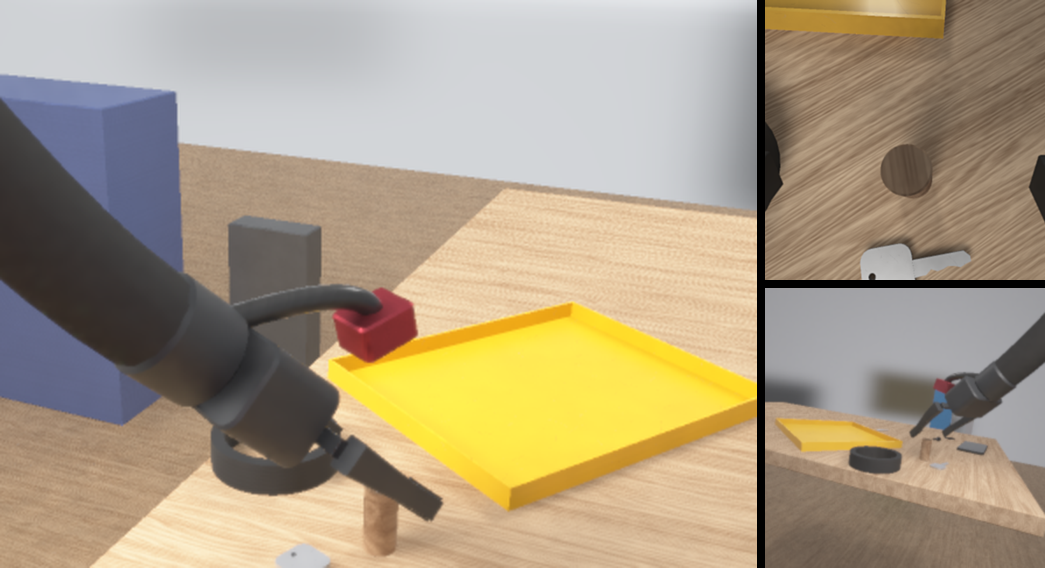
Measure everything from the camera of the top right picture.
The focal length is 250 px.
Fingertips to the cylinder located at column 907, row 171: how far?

11 mm.

